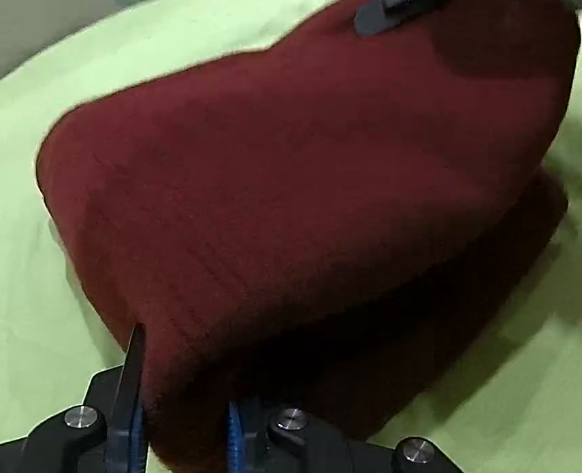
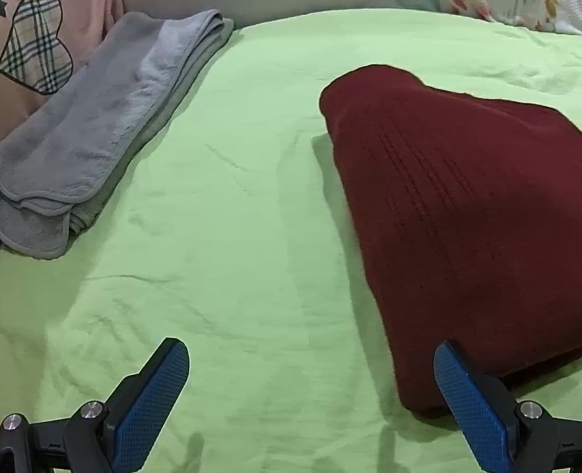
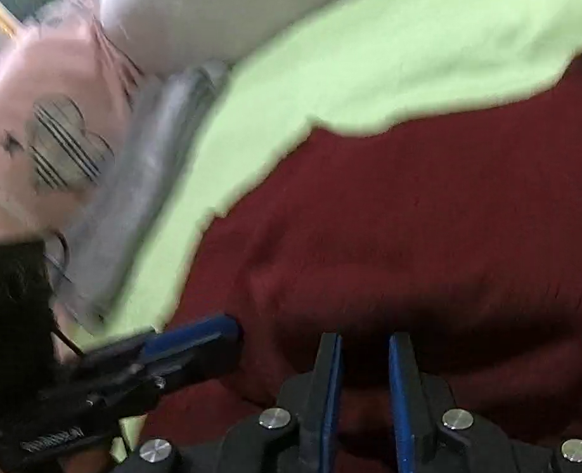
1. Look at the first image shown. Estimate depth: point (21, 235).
Estimated at 26.6 centimetres.
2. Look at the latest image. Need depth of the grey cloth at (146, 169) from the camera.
About 62.5 centimetres from the camera.
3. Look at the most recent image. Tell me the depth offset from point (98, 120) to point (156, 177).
-15.1 centimetres.
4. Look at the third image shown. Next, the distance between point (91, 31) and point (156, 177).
That's roughly 45.0 centimetres.
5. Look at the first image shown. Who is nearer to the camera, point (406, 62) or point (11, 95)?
point (406, 62)
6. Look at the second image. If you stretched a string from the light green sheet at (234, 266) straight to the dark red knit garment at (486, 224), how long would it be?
Roughly 16.4 centimetres in a straight line.
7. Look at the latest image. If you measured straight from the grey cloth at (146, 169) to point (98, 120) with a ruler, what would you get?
It's about 25.7 centimetres.
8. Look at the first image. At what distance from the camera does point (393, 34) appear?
Depth: 17.1 centimetres.
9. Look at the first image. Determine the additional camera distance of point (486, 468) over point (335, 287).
It's 2.6 centimetres deeper.
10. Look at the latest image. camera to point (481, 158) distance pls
Roughly 17.1 centimetres.
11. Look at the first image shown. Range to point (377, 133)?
Roughly 13.0 centimetres from the viewpoint.
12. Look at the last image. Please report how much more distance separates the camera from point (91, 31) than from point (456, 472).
About 65.0 centimetres.
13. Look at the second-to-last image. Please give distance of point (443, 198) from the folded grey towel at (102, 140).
My estimate is 36.2 centimetres.
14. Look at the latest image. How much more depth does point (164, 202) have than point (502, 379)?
by 48.9 centimetres
